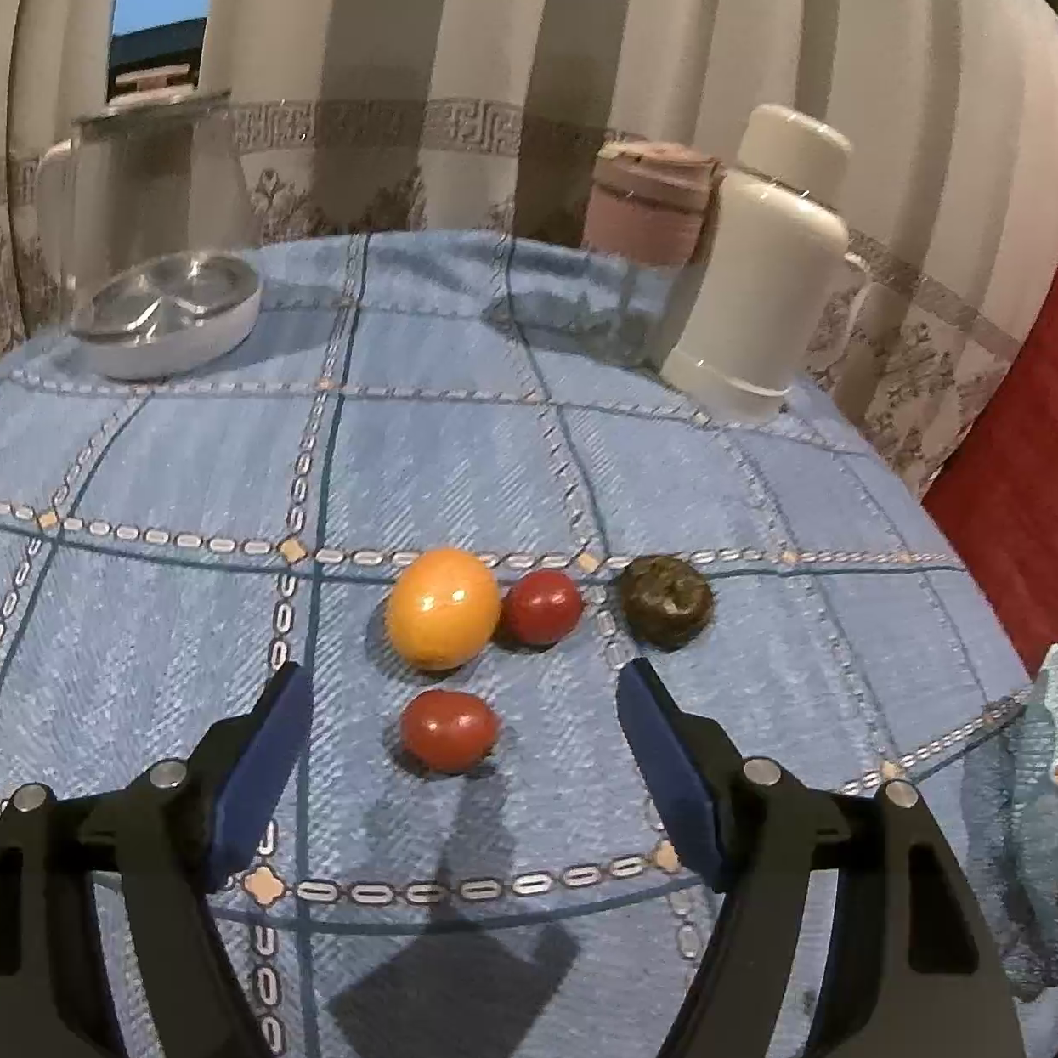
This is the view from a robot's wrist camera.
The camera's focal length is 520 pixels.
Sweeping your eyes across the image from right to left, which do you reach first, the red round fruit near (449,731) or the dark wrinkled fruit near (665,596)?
the dark wrinkled fruit

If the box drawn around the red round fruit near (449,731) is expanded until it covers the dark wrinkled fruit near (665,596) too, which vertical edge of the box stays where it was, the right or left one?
left

